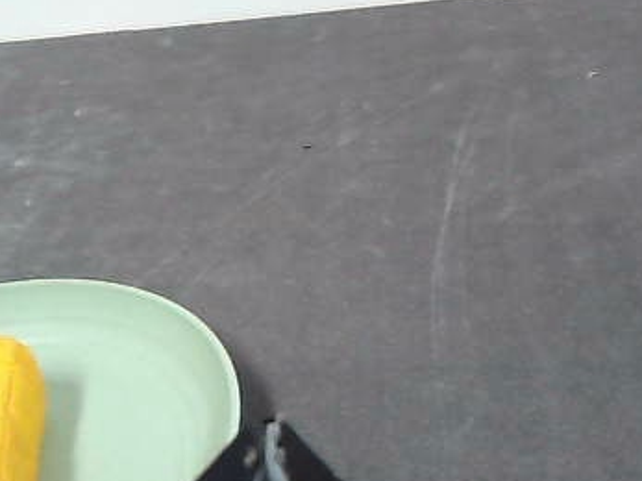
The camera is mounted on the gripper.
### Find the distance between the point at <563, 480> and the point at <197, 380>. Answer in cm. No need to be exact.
approx. 13 centimeters

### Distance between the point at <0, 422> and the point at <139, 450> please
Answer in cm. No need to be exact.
approx. 5 centimeters

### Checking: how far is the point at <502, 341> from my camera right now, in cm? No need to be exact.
approx. 34 centimeters

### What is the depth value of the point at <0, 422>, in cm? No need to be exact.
approx. 27 centimeters

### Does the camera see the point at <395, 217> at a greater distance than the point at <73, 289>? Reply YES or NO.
YES

